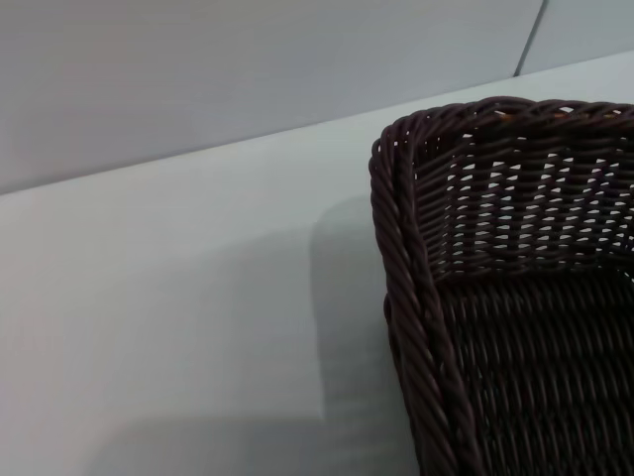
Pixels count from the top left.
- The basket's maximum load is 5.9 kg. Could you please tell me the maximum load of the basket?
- The basket's maximum load is 5.9 kg.
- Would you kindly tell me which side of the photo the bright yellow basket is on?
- It's on the right, but it's dark brown.
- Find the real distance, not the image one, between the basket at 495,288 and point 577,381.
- Between the basket at 495,288 and point 577,381, the distance is 7.2 cm.
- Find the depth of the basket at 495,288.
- The z-distance from the camera to the basket at 495,288 is 38.5 cm.
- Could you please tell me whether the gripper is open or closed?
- No gripper is visible in this photo, so I can't tell whether it is open or closed.
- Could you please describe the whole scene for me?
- A dark brown woven basket stands on a plain white surface, partly cut off by the right edge of the photo. Behind it is a pale panel with a thin dark seam near the top right. Soft shadows fall on the white surface to the left of the basket.
